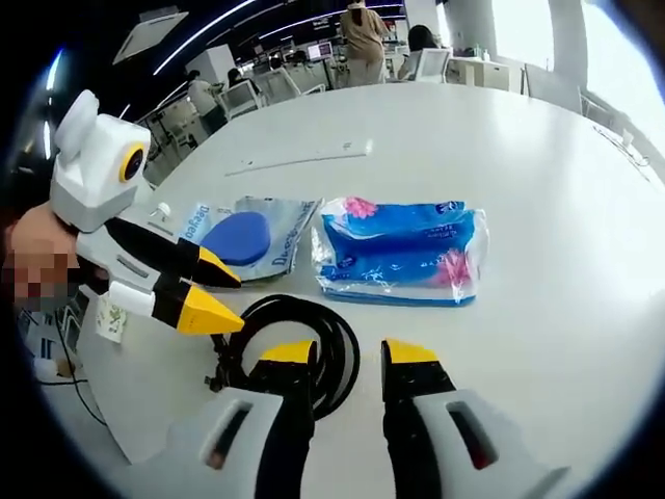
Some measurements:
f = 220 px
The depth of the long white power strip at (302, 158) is 34.5 cm.
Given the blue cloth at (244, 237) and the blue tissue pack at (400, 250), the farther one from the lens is the blue cloth.
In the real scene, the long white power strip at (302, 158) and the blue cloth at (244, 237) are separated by 18.2 cm, point to point.
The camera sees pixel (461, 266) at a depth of 15.5 cm.
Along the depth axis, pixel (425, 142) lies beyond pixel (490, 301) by 16.7 cm.
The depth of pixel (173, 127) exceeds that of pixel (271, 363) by 291.9 cm.
